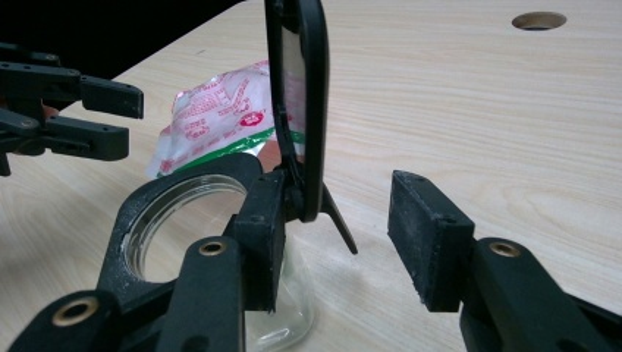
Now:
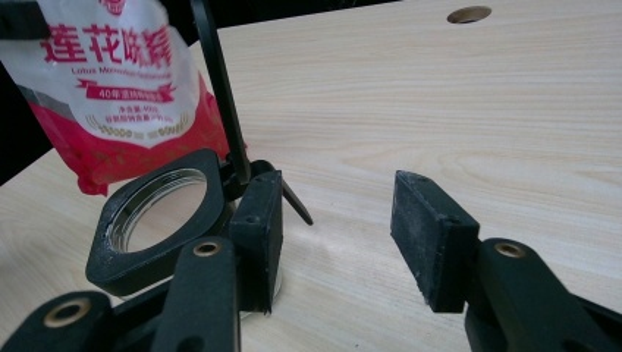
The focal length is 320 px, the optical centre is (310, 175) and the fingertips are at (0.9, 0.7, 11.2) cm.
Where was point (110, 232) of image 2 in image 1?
[126, 244]
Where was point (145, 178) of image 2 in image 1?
[172, 179]
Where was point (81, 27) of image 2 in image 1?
out of view
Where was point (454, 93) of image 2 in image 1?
[521, 112]
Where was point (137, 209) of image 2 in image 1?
[156, 216]
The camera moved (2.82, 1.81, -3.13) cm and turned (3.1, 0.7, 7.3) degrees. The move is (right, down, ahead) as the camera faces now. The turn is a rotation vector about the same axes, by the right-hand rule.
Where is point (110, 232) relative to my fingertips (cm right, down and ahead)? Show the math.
In image 1: (126, 244)
Lens distortion: small
Without the rotation = (126, 244) rotated by (-3.1, -0.7, -7.3) degrees = (130, 287)
Parallax in y = 287 - 232 = 55 px
Pixels from centre = 287 - 175 = 112 px
Depth = (focal length * move down - pixels from centre * move ahead) / parallax = (320 * 1.81 - 112 * (-3.13)) / 55 = (579.2 - (-350.56)) / 55 = 929.76 / 55 = 16.9 cm
Right of the camera = (x - centre x) * depth / focal length = (110 - 310) * 16.9 / 320 = -10.6 cm
Down from the camera = (y - centre y) * depth / focal length = (232 - 175) * 16.9 / 320 = 3.0 cm
Offset = (right, down, depth) - fingertips = (-10.6, 3.0, 16.9) - (0.9, 0.7, 11.2) = (-11.5, 2.3, 5.7) cm
Between the fingers? no
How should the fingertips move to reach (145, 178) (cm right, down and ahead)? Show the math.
In image 1: (172, 179)
Lens distortion: small
Without the rotation = (172, 179) rotated by (-3.1, -0.7, -7.3) degrees = (170, 214)
Parallax in y = 214 - 178 = 36 px
Pixels from centre = 214 - 175 = 39 px
Depth = (focal length * move down - pixels from centre * move ahead) / parallax = (320 * 1.81 - 39 * (-3.13)) / 36 = (579.2 - (-122.07)) / 36 = 701.27 / 36 = 19.5 cm
Right of the camera = (x - centre x) * depth / focal length = (145 - 310) * 19.5 / 320 = -10.1 cm
Down from the camera = (y - centre y) * depth / focal length = (178 - 175) * 19.5 / 320 = 0.2 cm
Offset = (right, down, depth) - fingertips = (-10.1, 0.2, 19.5) - (0.9, 0.7, 11.2) = (-11.0, -0.5, 8.3) cm
Between the fingers? no
